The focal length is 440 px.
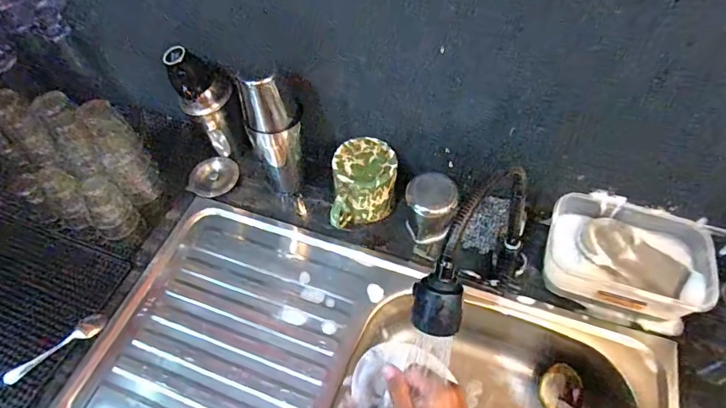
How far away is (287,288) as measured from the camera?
669 millimetres

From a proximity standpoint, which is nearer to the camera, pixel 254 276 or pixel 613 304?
pixel 613 304

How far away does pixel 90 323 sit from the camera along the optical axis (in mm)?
641

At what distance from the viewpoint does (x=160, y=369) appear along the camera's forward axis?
0.601 meters

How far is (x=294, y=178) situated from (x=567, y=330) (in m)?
0.469

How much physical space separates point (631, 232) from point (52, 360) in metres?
0.830

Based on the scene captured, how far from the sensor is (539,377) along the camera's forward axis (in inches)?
27.27

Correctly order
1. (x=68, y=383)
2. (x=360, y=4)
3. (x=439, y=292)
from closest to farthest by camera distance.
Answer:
(x=439, y=292) < (x=68, y=383) < (x=360, y=4)

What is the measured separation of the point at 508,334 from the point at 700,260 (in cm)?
30.0

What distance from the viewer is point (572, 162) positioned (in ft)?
2.117

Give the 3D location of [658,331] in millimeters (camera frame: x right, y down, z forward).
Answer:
(407, 176, 624)

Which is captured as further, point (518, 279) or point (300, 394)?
point (518, 279)

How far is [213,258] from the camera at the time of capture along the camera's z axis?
2.256 feet

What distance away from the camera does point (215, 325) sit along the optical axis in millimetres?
640

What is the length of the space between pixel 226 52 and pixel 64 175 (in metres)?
0.310

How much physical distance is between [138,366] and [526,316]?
0.546 m

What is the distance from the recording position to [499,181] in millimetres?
685

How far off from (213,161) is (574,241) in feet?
1.982

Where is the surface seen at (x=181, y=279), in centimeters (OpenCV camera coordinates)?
(-27.7, 11.5, 67.1)

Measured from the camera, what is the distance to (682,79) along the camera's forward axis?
0.567 m

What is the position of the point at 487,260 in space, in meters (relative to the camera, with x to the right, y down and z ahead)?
(0.189, 0.086, 0.678)

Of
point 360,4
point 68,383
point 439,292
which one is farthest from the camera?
point 360,4
